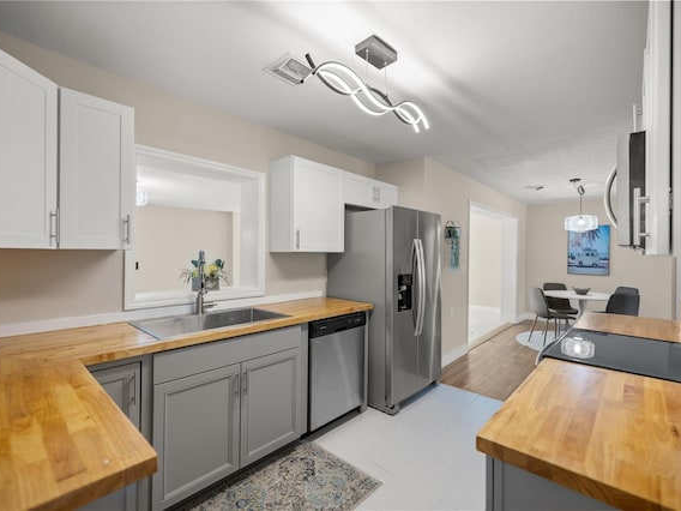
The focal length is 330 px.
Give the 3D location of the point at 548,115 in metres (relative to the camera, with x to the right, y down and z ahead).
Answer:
(1.64, -1.10, 2.59)

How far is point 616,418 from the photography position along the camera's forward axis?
35.1 inches

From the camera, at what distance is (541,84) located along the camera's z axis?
2.12 metres

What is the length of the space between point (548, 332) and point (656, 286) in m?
2.14

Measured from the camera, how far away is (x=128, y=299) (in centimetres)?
214

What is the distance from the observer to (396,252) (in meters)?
2.87

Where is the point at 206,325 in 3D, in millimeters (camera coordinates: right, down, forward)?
(-985, 518, 2476)

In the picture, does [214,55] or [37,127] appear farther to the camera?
[214,55]

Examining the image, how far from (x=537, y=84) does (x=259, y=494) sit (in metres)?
3.01

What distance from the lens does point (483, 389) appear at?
335cm

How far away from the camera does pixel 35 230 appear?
1.52 meters

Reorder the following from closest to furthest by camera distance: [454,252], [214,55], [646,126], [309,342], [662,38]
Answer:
[662,38] → [646,126] → [214,55] → [309,342] → [454,252]

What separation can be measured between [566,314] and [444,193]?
2.81 metres

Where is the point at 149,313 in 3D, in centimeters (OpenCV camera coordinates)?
(-127, 39, 224)

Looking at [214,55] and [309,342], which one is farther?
[309,342]

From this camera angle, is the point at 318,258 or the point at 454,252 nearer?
the point at 318,258

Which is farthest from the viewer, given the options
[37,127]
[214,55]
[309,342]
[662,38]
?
[309,342]

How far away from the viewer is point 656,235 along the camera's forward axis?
91 centimetres

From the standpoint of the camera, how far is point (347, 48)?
1801mm

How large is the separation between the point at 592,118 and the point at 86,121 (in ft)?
11.3

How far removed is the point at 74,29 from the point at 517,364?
16.2ft

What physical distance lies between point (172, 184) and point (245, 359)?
340cm

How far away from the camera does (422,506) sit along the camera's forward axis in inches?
71.4
